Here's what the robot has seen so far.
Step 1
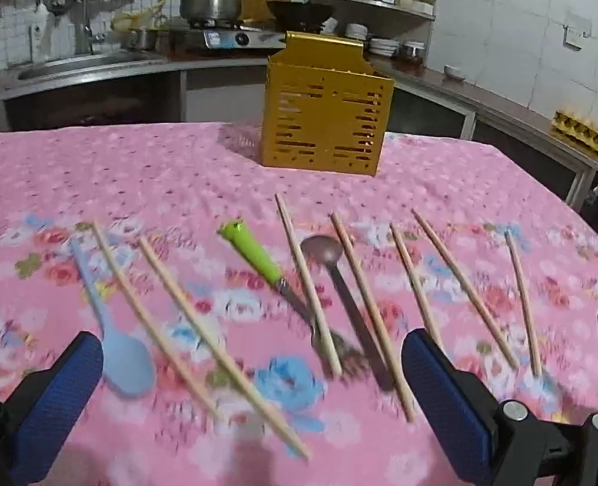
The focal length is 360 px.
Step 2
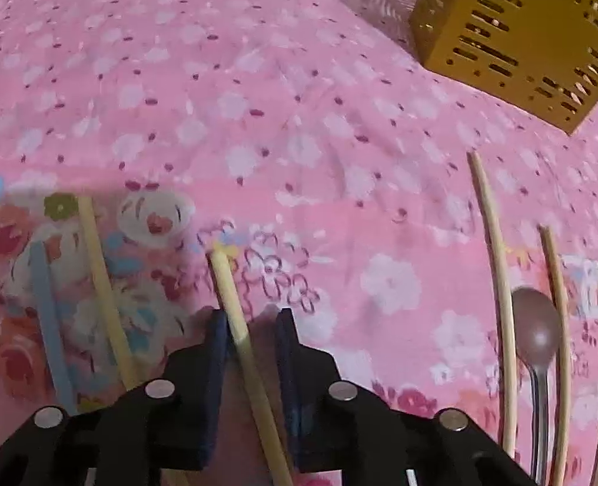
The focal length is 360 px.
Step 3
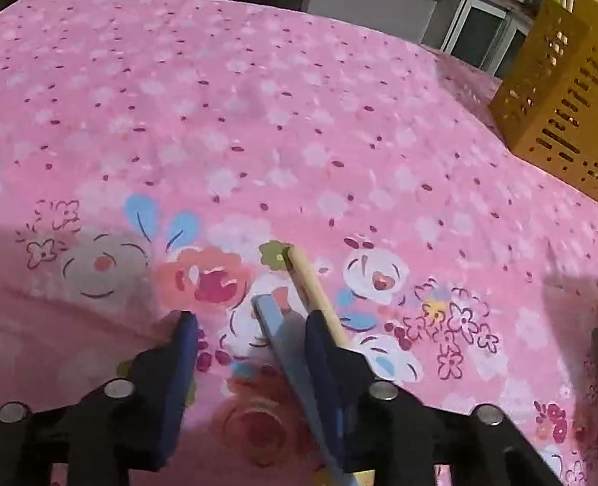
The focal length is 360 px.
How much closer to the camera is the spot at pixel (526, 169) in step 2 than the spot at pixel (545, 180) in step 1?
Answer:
91.2 centimetres.
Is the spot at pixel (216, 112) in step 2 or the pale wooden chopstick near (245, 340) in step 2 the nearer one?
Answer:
The pale wooden chopstick near (245, 340) in step 2.
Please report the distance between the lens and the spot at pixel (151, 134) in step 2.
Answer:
15.0 centimetres.
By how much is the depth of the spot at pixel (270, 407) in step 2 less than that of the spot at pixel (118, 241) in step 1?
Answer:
16.9 centimetres.
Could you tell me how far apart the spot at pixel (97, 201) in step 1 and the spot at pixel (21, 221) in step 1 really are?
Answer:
8.4 centimetres.
